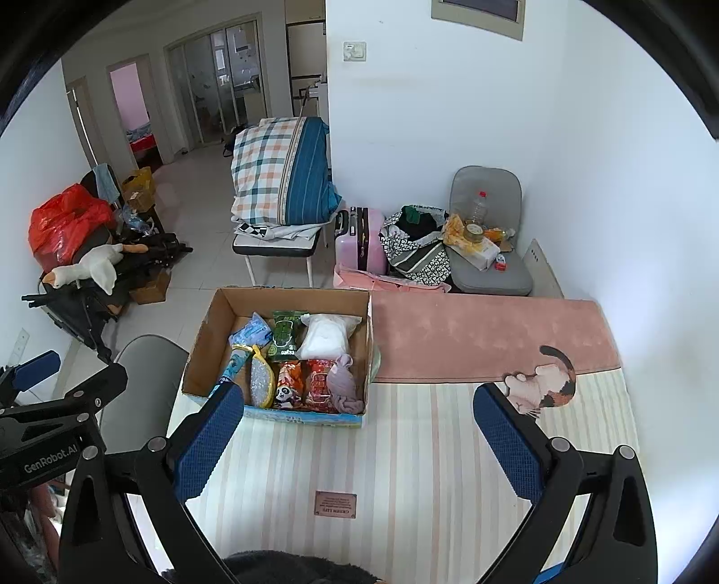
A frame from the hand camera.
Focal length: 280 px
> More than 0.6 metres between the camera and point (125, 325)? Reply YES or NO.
YES
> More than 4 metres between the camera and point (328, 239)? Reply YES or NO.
NO
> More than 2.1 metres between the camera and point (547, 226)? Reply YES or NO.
NO
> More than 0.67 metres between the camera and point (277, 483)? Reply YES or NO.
NO
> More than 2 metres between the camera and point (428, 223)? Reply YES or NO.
NO
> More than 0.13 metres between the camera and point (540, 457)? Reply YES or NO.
NO
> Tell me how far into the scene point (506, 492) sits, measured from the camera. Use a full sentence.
The range from the camera to point (506, 492) is 0.386 metres.
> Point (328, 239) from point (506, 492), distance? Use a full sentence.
Point (506, 492) lies at a distance from point (328, 239) of about 1.688 metres.
